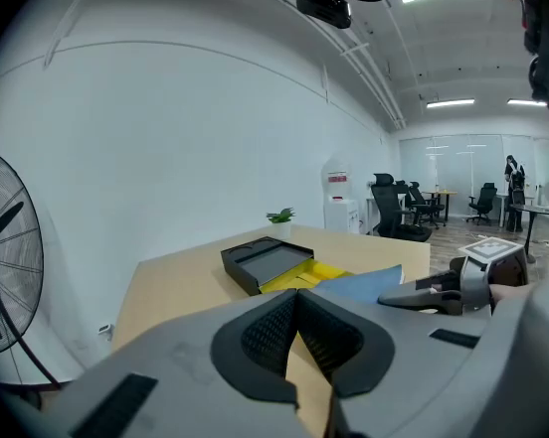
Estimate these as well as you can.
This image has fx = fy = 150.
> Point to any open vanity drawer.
Not in this picture.
> Is the surface at (269, 279) further away from the camera than the surface at (376, 168)? Reply YES or NO.
NO.
> Locate any box with one point.
(268, 261)
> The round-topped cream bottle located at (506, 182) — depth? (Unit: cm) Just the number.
No round-topped cream bottle in view.
